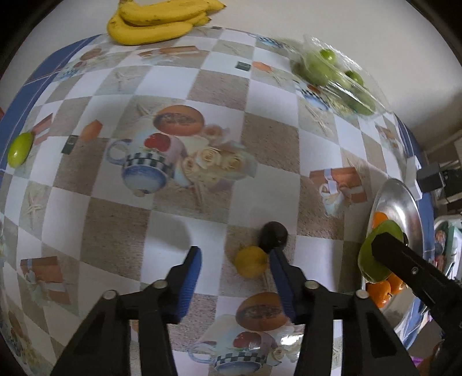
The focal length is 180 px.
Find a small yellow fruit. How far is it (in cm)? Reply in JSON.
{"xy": [250, 262], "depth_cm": 12.8}
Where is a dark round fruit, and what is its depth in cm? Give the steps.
Location: (273, 234)
Opposite edges: (268, 254), (278, 222)
Apparent size = √((278 - 268)² + (254 - 222)²) = 34 px
Real size ≈ 2.7 cm
Distance from the camera = focal length × real size / apparent size = 180 × 2.7 / 34 = 14.3 cm
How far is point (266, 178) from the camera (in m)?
0.165
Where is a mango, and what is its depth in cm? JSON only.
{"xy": [368, 258], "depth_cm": 9.7}
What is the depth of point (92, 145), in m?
0.135
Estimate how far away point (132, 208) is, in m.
0.135
